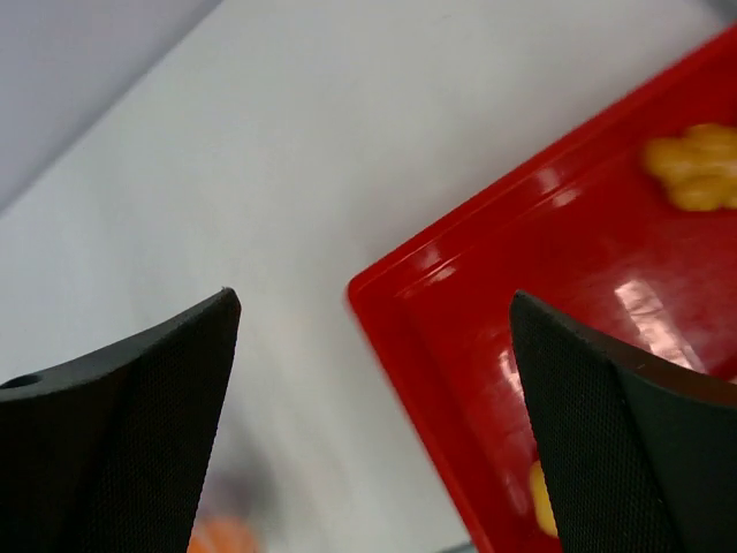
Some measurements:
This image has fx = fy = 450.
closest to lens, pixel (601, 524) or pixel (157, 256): pixel (601, 524)
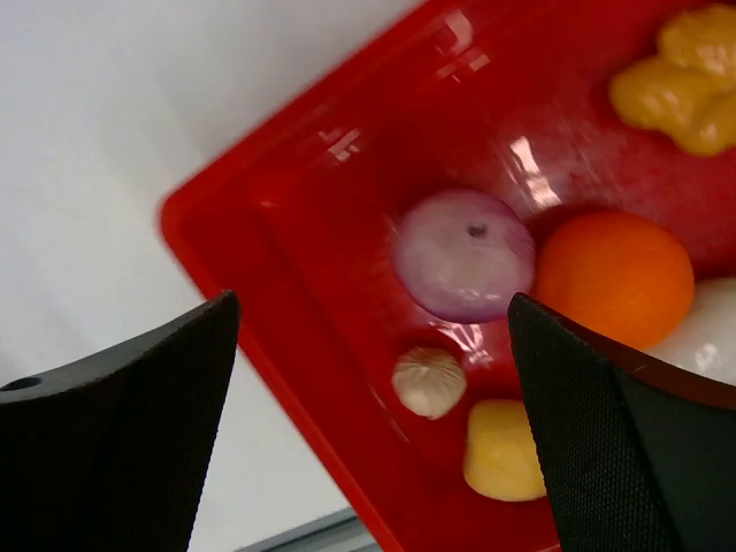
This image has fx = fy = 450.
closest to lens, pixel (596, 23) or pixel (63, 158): pixel (596, 23)
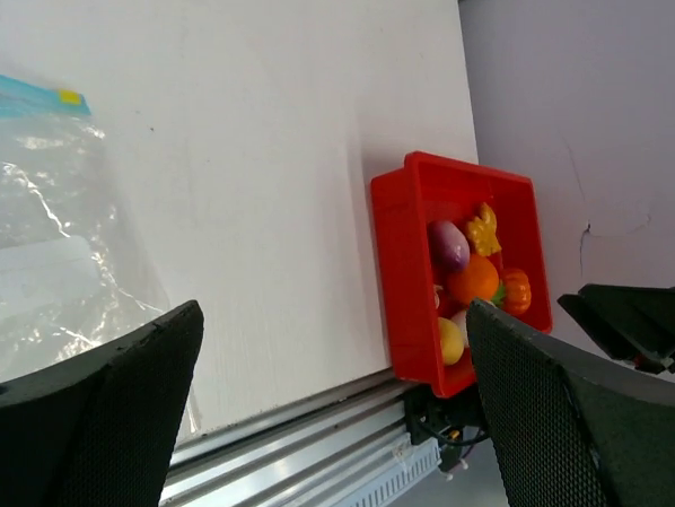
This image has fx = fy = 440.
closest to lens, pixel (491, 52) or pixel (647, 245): pixel (647, 245)
